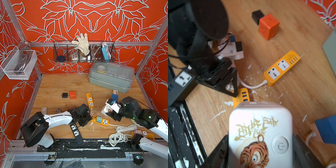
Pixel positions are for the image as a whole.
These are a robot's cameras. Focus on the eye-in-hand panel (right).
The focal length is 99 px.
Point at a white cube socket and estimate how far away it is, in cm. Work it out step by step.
Position in the image: (260, 119)
Endpoints: (228, 137), (292, 137)
Apparent span = 292 - 228 = 64 px
True span: about 5.3 cm
Distance = focal length * true span / apparent span = 99 * 5.3 / 64 = 8.2 cm
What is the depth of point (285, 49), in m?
0.42
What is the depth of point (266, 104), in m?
0.10
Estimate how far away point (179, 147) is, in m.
0.26
